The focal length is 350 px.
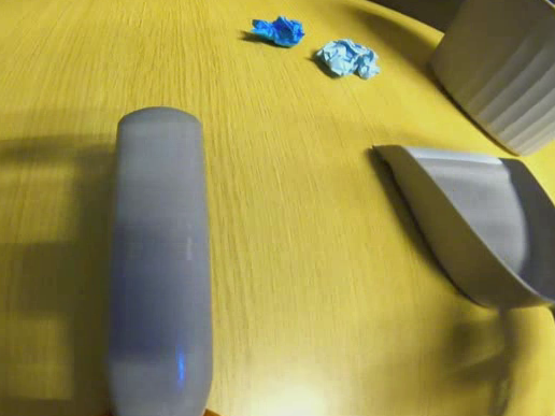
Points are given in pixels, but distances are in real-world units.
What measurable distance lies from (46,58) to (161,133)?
0.171 metres

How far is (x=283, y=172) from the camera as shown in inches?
8.13

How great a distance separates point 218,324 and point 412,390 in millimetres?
127

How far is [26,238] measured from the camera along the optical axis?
0.131 m

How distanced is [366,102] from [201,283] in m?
0.246

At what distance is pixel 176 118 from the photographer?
140 millimetres

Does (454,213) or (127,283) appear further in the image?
(454,213)

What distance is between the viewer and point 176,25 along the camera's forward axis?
26.8 cm

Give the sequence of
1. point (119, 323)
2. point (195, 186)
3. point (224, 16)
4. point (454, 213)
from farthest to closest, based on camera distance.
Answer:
point (224, 16)
point (454, 213)
point (195, 186)
point (119, 323)

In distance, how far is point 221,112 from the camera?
217 mm

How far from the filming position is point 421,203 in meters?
0.216

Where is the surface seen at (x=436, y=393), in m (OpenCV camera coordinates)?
(0.112, 0.118, 0.171)

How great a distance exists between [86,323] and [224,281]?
68 millimetres

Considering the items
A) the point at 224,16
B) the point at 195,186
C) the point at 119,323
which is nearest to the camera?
the point at 119,323

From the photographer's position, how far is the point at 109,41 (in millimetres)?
230

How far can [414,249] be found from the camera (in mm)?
215

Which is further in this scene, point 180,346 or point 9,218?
point 9,218

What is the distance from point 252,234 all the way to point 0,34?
0.305 metres

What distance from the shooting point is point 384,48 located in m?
0.378

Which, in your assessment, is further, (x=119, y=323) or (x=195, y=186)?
(x=195, y=186)

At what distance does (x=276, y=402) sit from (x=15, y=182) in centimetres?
18.6

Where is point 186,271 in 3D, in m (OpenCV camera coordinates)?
(-0.029, 0.023, 0.106)

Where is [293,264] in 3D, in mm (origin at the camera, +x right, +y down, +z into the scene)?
(9, 33, 176)
